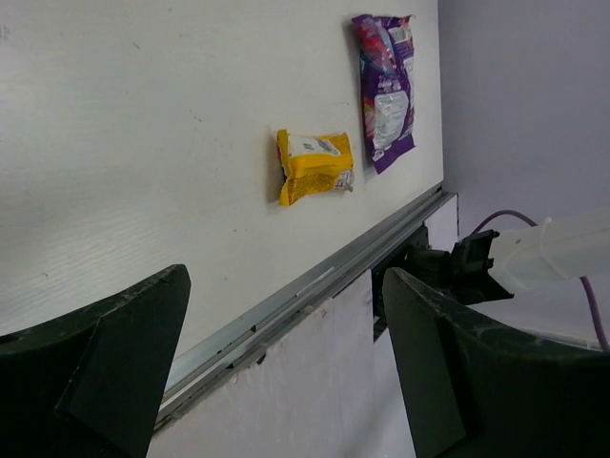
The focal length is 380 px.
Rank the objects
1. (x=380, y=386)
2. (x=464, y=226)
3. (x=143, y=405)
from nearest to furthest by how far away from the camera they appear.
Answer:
(x=143, y=405)
(x=380, y=386)
(x=464, y=226)

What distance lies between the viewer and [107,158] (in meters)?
0.21

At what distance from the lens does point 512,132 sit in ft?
2.21

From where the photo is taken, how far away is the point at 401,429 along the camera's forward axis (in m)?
0.64

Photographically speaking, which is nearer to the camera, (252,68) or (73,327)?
(73,327)

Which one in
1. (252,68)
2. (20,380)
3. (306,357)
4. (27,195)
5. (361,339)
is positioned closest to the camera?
(20,380)

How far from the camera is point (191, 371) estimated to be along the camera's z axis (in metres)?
0.28

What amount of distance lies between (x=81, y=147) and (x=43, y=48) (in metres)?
0.05

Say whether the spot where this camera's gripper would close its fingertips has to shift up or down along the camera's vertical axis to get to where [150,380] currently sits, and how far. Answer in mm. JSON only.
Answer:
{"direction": "down", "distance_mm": 28}

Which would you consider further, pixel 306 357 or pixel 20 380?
pixel 306 357

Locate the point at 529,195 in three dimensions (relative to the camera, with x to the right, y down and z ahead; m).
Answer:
(0.435, -0.070, 0.696)

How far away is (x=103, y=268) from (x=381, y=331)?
417 millimetres

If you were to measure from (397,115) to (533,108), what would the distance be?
355 mm

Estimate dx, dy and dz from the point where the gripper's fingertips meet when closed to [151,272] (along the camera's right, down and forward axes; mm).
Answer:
(-89, 9, 90)

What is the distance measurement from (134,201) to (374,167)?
326 millimetres

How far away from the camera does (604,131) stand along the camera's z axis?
1.979ft

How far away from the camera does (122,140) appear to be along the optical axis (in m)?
0.22

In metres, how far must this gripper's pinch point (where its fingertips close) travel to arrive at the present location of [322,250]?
0.25

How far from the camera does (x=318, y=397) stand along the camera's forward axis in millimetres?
408

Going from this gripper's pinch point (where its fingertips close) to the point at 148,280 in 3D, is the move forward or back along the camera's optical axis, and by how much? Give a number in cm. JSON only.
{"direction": "back", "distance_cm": 2.6}

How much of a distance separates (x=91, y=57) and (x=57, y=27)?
0.063 ft

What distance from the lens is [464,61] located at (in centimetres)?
67.7

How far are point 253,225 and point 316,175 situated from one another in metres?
0.08

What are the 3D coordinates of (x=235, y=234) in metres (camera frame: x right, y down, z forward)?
(-0.049, 0.001, 0.296)

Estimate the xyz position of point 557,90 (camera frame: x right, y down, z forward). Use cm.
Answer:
(43.4, -23.8, 61.9)

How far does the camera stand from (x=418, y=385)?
0.10m
